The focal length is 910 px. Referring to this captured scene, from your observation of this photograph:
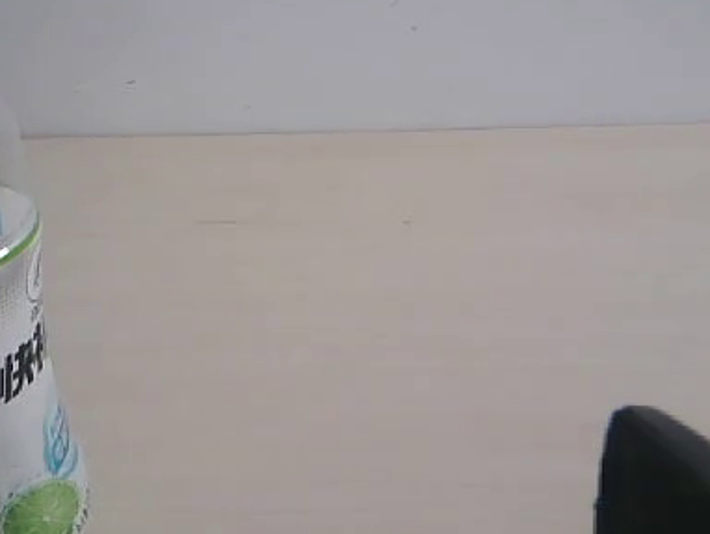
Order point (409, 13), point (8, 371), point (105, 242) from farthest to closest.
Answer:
point (409, 13) → point (105, 242) → point (8, 371)

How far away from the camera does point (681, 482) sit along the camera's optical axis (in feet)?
0.303

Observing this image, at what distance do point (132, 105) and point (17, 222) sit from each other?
42.0 centimetres

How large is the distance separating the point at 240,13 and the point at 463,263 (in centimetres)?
24.7

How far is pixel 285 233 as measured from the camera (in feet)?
1.848

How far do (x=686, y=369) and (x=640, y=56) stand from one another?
297 millimetres

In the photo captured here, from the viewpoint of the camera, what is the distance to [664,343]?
1.563ft

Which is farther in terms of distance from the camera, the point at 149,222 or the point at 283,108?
the point at 283,108

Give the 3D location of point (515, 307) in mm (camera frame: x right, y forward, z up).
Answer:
(85, 500, -21)

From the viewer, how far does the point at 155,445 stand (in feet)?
1.327

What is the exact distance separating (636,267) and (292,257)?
19.5cm

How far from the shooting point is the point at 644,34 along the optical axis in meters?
0.664

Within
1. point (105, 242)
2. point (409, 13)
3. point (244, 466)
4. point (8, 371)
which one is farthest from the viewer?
point (409, 13)

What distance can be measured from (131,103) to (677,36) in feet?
1.304

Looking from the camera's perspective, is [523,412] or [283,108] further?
[283,108]

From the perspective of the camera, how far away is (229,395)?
0.435m

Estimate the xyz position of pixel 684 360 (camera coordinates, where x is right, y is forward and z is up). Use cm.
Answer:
(15.9, 46.5, -4.4)

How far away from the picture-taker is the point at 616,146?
0.678 meters

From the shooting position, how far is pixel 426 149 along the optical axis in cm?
67.0

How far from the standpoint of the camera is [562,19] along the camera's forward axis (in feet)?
2.145

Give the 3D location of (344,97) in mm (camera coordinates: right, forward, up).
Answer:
(-8, 680, 126)

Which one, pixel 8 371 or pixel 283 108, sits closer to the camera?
pixel 8 371

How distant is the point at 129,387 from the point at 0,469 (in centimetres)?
13.2
